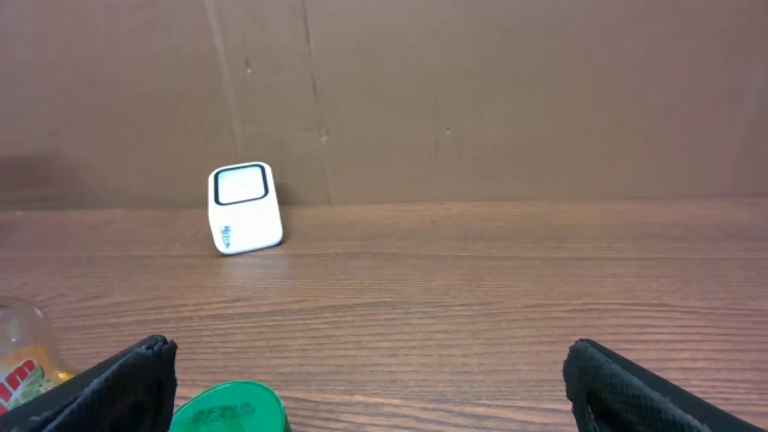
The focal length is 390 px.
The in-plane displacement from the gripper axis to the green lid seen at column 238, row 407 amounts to 77 mm to the left and 109 mm down.
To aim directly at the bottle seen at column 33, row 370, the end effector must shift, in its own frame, down.
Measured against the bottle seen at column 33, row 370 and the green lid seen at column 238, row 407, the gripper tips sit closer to the green lid.
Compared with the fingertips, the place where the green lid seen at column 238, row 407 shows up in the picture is lower.
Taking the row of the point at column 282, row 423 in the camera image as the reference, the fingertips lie above it.
